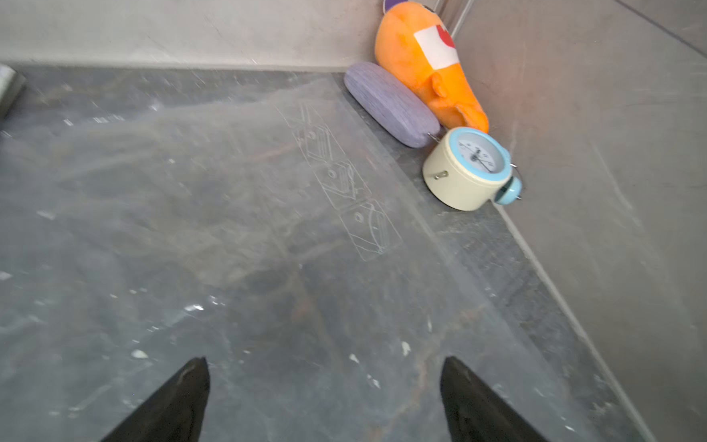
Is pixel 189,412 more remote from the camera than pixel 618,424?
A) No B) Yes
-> A
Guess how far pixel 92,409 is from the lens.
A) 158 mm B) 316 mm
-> A
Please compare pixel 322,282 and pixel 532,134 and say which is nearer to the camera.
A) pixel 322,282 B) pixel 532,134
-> A
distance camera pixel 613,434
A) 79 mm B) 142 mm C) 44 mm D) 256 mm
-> D
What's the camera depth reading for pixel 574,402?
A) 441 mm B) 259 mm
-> B
